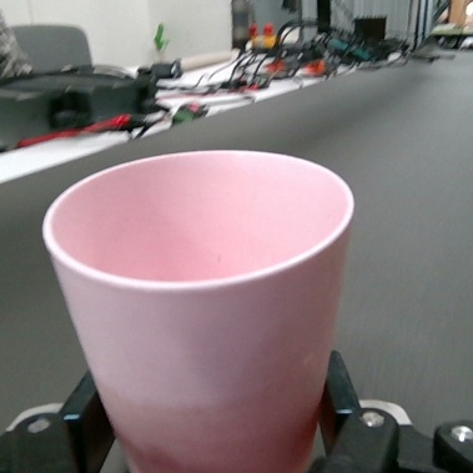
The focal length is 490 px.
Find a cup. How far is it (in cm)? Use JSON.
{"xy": [200, 261], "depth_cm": 15.4}
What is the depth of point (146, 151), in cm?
51.2
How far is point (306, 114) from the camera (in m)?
0.668
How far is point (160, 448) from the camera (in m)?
0.112
